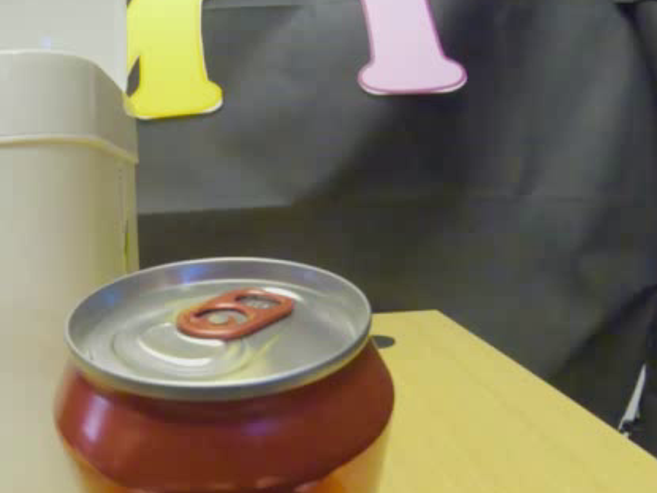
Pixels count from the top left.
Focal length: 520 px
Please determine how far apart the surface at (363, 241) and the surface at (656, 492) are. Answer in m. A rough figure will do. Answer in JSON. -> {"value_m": 0.58}
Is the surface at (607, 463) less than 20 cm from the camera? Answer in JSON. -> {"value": false}
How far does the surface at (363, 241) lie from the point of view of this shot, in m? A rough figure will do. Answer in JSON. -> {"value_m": 0.77}
